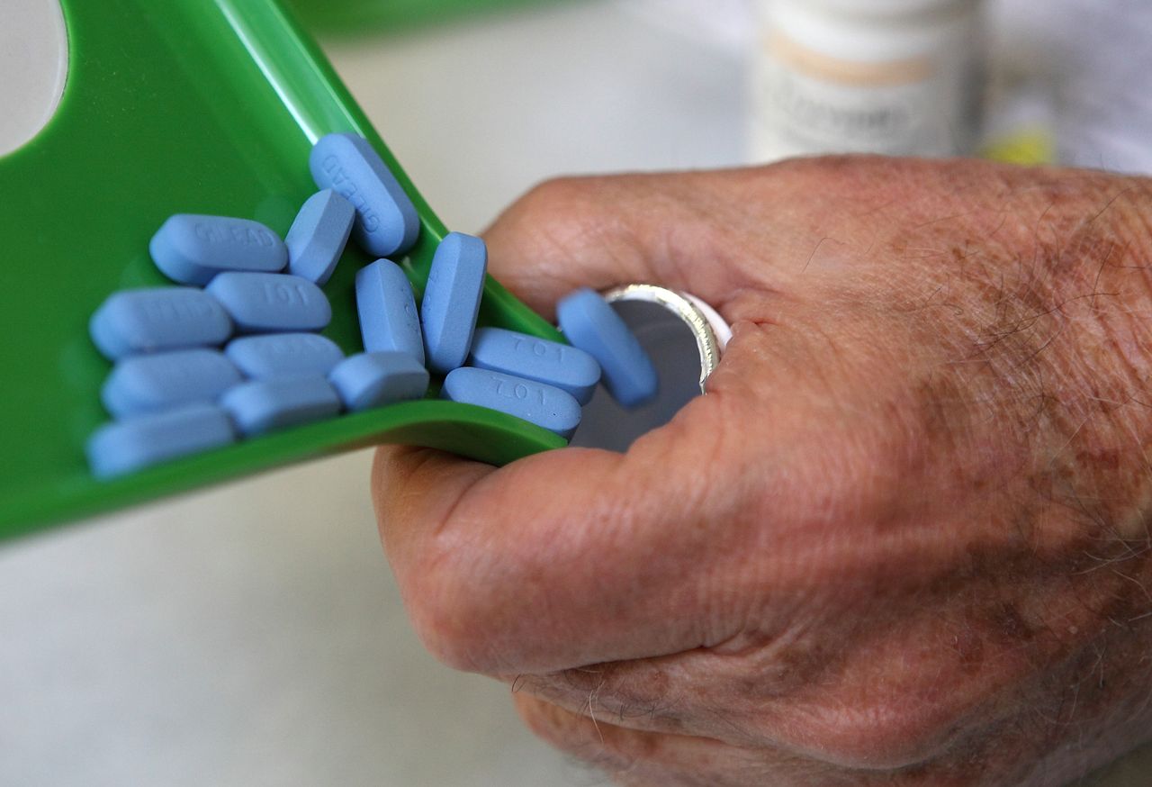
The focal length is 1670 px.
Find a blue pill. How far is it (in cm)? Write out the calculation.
Location: (157, 439)
Opposite edges: (87, 456), (230, 421)
Size in pixels = √((230 − 87)² + (456 − 421)²) = 147 px
Actual size ≈ 1.9 cm
Depth = focal length × actual size ÷ size in pixels = 1670 × 1.9 ÷ 147 = 21.6 cm
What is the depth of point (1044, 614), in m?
0.26
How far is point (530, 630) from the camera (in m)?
0.24
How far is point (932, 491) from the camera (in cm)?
24.6
